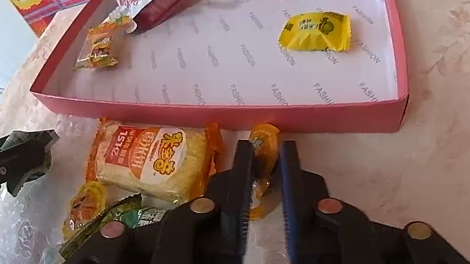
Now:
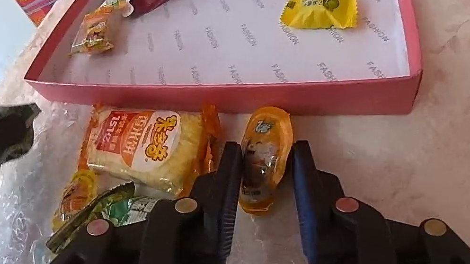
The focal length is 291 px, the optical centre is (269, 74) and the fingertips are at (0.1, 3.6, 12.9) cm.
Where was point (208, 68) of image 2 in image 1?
[210, 87]
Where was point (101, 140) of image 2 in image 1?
[109, 154]
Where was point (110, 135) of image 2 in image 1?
[118, 149]
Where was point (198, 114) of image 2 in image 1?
[202, 131]
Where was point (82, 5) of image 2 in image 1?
[85, 19]
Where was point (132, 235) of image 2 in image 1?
[148, 236]
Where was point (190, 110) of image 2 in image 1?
[194, 128]
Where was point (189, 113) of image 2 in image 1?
[194, 130]
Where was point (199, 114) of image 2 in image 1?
[203, 131]
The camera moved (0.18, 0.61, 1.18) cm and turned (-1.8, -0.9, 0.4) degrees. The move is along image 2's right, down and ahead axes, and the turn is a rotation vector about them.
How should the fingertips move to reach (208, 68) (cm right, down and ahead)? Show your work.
In image 1: (210, 87)
Lens distortion: small
Without the rotation = (210, 87) rotated by (1.8, 0.9, -0.4) degrees = (215, 78)
Parallax in y = 78 - 68 = 10 px
Pixels from centre = 78 - 74 = 4 px
Depth = (focal length * move down - pixels from centre * move ahead) / parallax = (291 * 0.61 - 4 * 1.18) / 10 = (177.51 - 4.72) / 10 = 172.79 / 10 = 17.3 cm
Right of the camera = (x - centre x) * depth / focal length = (208 - 269) * 17.3 / 291 = -3.6 cm
Down from the camera = (y - centre y) * depth / focal length = (68 - 74) * 17.3 / 291 = -0.4 cm
From the fingertips = (right, down, depth) - fingertips = (-3.6, -0.4, 17.3) - (0.1, 3.6, 12.9) = (-3.7, -4.0, 4.4) cm
Would the fingertips close on that exact spot? no
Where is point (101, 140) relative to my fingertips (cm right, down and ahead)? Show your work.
In image 1: (109, 154)
Lens distortion: large, but it mostly cancels out here
Without the rotation = (109, 154) rotated by (1.8, 0.9, -0.4) degrees = (117, 145)
Parallax in x = 117 - 101 = 16 px
Pixels from centre = 117 - 269 = -152 px
Depth = (focal length * move right - pixels from centre * move ahead) / parallax = (291 * 0.18 - (-152) * 1.18) / 16 = (52.38 - (-179.36)) / 16 = 231.74 / 16 = 14.5 cm
Right of the camera ≈ -9.8 cm
Down from the camera ≈ 3.8 cm
From the fingertips = (right, down, depth) - fingertips = (-9.8, 3.8, 14.5) - (0.1, 3.6, 12.9) = (-9.9, 0.2, 1.6) cm
Would the fingertips close on that exact spot? no
